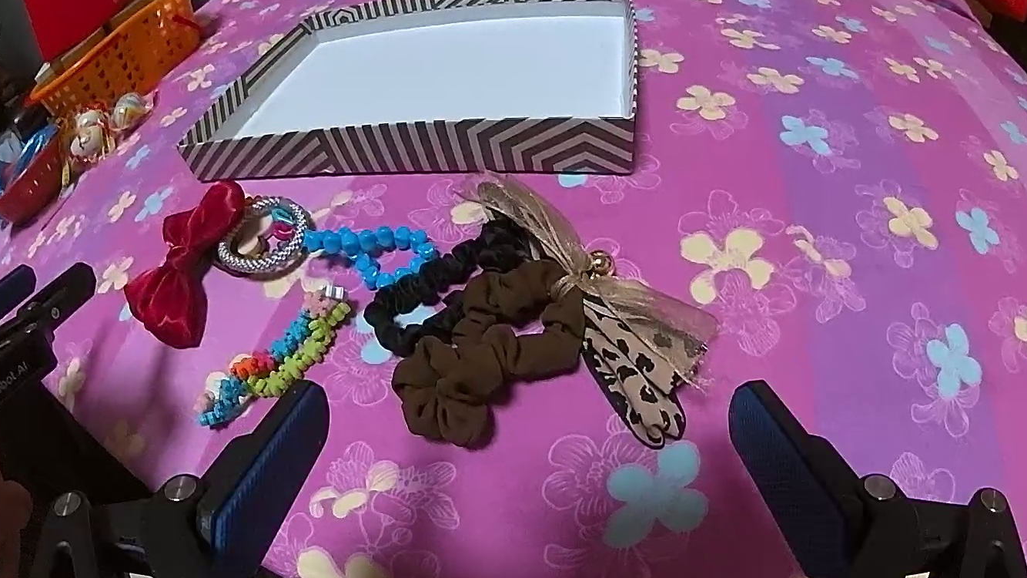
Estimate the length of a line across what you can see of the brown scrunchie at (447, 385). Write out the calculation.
Actual size ≈ 7.6 cm
Edges: (405, 419), (555, 297)
Size in the image = √((555 - 405)² + (419 - 297)²) = 193 px
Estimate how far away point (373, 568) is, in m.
0.14
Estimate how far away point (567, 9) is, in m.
0.39
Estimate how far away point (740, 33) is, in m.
0.36
